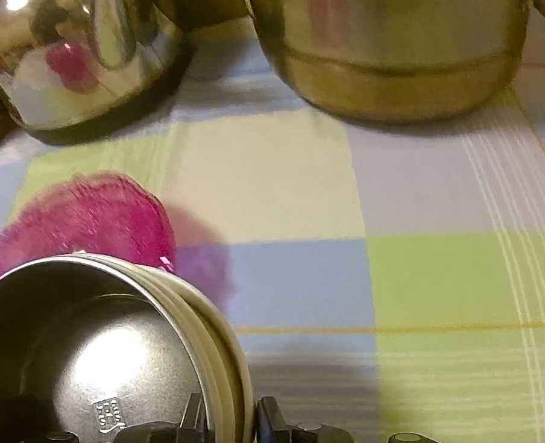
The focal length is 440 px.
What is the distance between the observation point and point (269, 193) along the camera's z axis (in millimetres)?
361

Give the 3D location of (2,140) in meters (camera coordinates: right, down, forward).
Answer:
(-0.341, -0.118, 0.502)

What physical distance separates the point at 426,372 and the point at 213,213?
0.661ft

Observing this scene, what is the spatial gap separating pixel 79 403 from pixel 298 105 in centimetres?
33.8

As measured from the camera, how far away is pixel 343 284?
0.30m

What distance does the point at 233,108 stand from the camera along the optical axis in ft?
1.43

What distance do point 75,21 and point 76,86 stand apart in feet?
0.23

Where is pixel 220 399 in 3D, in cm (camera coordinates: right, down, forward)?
(-1.4, 4.8, 11.4)

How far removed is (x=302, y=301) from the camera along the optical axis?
11.72 inches

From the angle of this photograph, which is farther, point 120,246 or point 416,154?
point 416,154

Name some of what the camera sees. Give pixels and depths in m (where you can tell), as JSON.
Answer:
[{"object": "checked cloth", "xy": [473, 292], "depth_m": 0.279}, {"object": "steel bowl", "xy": [87, 358], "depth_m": 0.157}, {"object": "pink glass bowl", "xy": [87, 231]}]

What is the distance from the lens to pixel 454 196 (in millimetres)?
327

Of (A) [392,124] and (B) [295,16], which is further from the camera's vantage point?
(A) [392,124]

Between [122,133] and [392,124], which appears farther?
[122,133]

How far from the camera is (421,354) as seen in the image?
0.856ft

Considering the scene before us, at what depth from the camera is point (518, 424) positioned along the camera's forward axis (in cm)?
22.1

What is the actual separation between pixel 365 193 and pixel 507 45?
175 mm

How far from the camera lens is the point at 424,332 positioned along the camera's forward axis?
269 millimetres
